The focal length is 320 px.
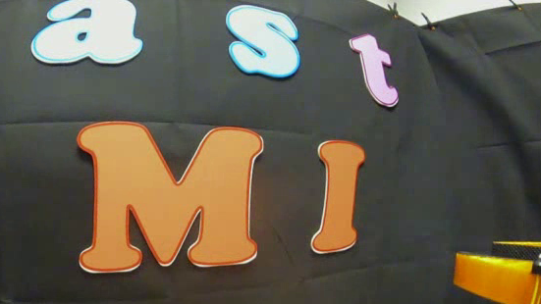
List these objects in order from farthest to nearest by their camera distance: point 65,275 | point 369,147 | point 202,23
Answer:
point 369,147 > point 202,23 > point 65,275

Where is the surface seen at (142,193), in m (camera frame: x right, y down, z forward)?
(-0.256, 0.092, 0.588)

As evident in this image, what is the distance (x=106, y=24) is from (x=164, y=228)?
0.581 meters

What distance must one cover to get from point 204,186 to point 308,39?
2.085 feet

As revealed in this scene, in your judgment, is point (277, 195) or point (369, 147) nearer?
point (277, 195)

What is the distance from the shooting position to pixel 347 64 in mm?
1016

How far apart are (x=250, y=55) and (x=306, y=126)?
264mm

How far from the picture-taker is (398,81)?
1.133 meters

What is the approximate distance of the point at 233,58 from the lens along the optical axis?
0.798 meters

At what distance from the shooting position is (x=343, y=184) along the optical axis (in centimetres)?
89.3

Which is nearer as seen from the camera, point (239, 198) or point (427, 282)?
point (239, 198)

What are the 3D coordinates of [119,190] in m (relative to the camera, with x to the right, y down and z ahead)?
(-0.297, 0.082, 0.564)

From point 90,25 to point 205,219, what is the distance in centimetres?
60.2

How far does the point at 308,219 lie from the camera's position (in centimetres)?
82.0

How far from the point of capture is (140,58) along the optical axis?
660mm

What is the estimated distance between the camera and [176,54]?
0.711 m

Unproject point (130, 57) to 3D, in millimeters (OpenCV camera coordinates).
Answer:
(-303, -266, 654)

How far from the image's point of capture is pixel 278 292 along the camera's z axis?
29.38 inches

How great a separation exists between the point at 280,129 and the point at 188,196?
0.326 meters

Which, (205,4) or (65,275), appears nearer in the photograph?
(65,275)

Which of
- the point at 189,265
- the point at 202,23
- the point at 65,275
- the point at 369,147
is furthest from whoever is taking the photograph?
the point at 369,147

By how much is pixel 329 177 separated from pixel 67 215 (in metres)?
0.671

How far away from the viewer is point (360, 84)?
103.2 centimetres
